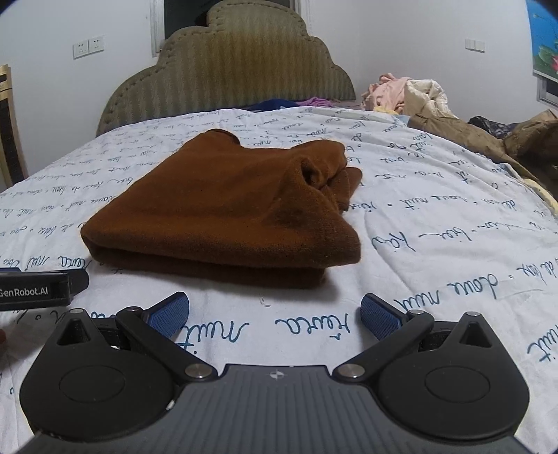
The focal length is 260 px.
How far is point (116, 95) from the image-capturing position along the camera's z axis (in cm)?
100.3

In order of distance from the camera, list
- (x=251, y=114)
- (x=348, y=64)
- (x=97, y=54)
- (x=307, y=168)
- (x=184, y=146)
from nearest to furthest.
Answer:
(x=307, y=168) → (x=184, y=146) → (x=251, y=114) → (x=97, y=54) → (x=348, y=64)

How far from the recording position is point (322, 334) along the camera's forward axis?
12.9 cm

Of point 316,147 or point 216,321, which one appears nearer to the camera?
point 216,321

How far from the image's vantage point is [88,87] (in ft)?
2.962

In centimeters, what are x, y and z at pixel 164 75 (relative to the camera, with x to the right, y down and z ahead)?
(-59.5, -84.6, 111.5)

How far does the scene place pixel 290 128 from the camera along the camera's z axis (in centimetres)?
56.5

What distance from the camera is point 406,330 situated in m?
0.073

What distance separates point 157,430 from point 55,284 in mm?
131

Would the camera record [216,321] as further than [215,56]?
No

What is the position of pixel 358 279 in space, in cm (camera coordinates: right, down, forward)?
(5.5, 3.0, 16.3)

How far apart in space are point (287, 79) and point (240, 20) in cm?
56.8

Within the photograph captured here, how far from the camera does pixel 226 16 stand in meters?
1.140

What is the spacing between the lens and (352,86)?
210.7 cm

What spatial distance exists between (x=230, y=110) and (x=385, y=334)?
2.507 feet

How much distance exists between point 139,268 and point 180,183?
0.086 m

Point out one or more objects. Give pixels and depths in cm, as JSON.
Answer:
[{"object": "tan jacket", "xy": [471, 133], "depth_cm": 41.0}, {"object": "padded olive headboard", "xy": [230, 73], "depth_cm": 135.3}, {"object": "white bedspread", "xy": [436, 217], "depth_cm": 22.1}, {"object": "brown knitted garment", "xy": [223, 210], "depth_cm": 18.9}]

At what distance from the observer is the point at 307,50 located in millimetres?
1620
